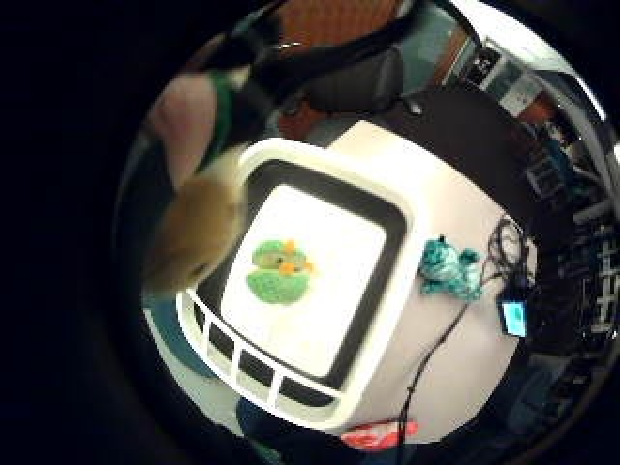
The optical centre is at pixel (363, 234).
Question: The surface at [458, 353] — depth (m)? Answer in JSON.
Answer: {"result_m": 0.251}

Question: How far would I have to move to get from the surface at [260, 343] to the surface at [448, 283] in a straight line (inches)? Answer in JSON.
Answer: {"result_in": 12.5}

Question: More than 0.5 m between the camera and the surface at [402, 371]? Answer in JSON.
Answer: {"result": false}

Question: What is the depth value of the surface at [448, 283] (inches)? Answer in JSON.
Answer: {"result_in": 9.7}

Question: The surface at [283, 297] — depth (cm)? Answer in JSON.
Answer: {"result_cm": 19.2}

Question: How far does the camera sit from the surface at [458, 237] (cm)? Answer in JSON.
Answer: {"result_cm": 32.1}

